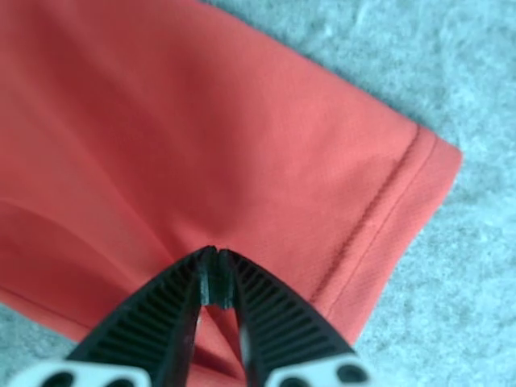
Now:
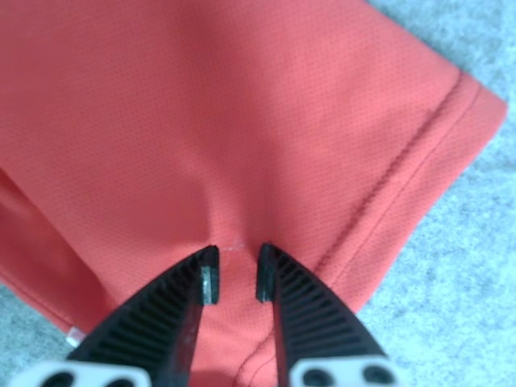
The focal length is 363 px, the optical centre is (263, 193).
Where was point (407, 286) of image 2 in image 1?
[387, 319]
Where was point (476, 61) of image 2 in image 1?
[425, 108]
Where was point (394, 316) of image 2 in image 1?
[378, 349]
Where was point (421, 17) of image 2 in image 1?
[370, 74]
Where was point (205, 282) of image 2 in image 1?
moved
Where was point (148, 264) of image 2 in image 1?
hidden
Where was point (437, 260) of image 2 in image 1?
[413, 292]
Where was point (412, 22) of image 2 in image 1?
[362, 79]
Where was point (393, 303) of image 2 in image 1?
[375, 337]
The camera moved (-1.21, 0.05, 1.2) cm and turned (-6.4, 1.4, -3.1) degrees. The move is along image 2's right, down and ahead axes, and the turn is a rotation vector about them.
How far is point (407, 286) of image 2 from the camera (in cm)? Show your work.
Match in image 1: (387, 319)
Lens distortion: small
With the camera's turn undone = (387, 319) rotated by (6.4, -1.4, 3.1) degrees = (368, 280)
Shift in x = 368 - 407 = -39 px
Pixels from centre = 368 - 263 = 105 px
Depth = (focal length * move right - pixels from centre * move ahead) / shift = (363 * (-1.21) - 105 * 1.2) / (-39) = (-439.23 - 126) / (-39) = -565.23 / (-39) = 14.5 cm
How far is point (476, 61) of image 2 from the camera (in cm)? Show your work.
Match in image 1: (425, 108)
Lens distortion: small
With the camera's turn undone = (425, 108) rotated by (6.4, -1.4, 3.1) degrees = (425, 74)
Shift in x = 425 - 476 = -51 px
Pixels from centre = 425 - 263 = 162 px
Depth = (focal length * move right - pixels from centre * move ahead) / shift = (363 * (-1.21) - 162 * 1.2) / (-51) = (-439.23 - 194.4) / (-51) = -633.63 / (-51) = 12.4 cm
